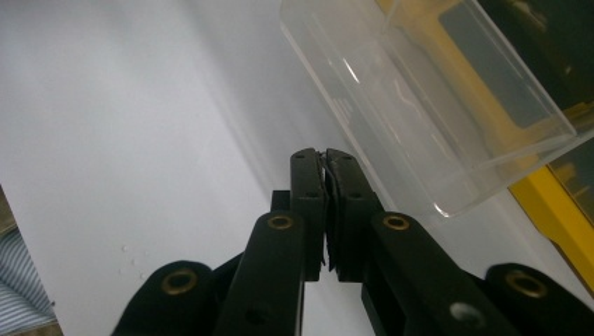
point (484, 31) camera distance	19.0 cm.
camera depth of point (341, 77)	23.3 cm.
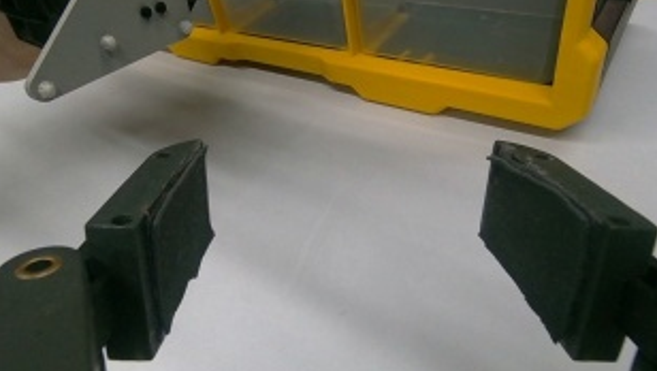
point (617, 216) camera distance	7.6 cm.
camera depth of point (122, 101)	35.2 cm.
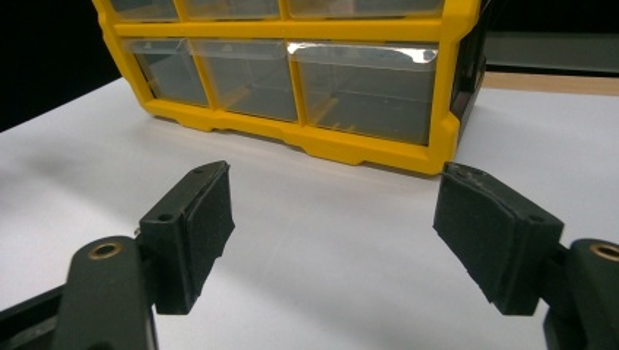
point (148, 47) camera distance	34.1 cm.
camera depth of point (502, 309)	7.7 cm.
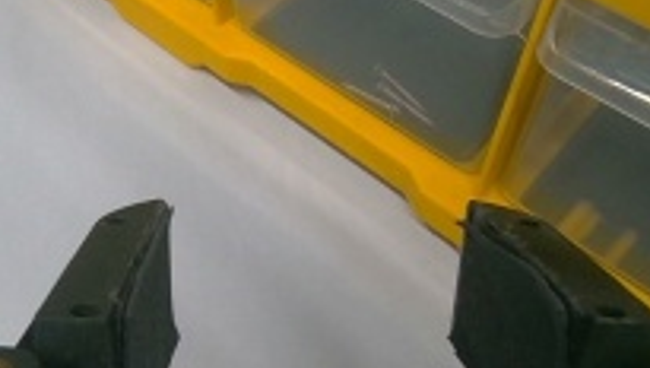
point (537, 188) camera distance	21.1 cm.
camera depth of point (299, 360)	21.8 cm.
